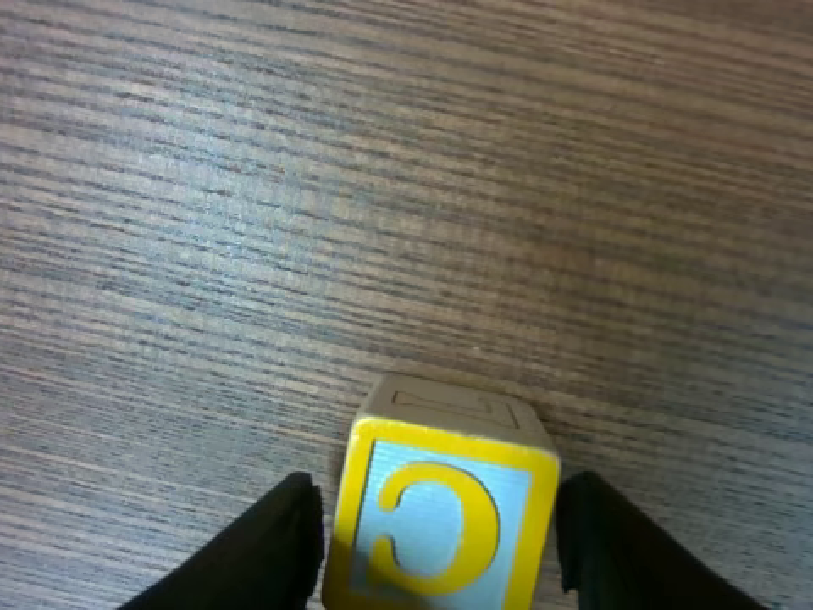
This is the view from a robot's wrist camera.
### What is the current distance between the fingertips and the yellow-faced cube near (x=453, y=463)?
1.5 centimeters

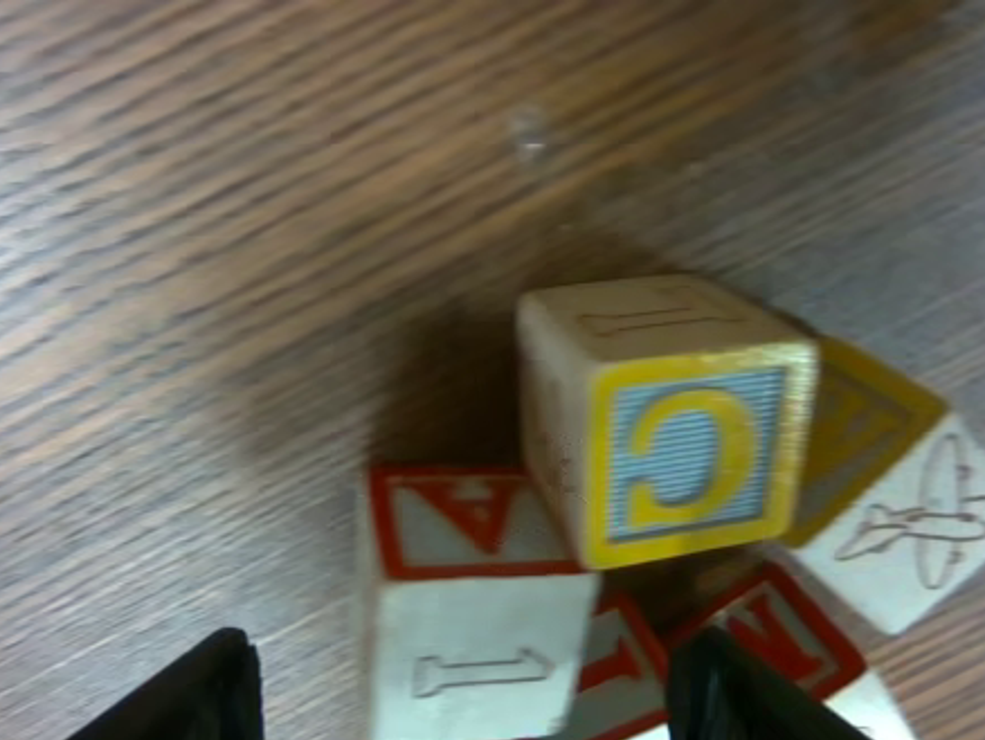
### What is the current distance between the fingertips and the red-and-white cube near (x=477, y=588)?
1.1 centimeters

